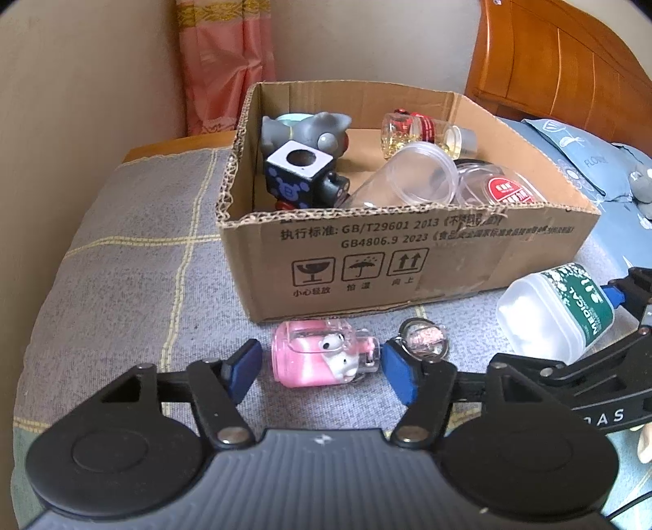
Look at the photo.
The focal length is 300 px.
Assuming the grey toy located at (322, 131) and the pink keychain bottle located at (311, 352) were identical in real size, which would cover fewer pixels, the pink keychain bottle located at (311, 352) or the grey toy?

the grey toy

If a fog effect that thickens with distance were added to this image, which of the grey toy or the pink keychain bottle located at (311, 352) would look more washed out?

the grey toy

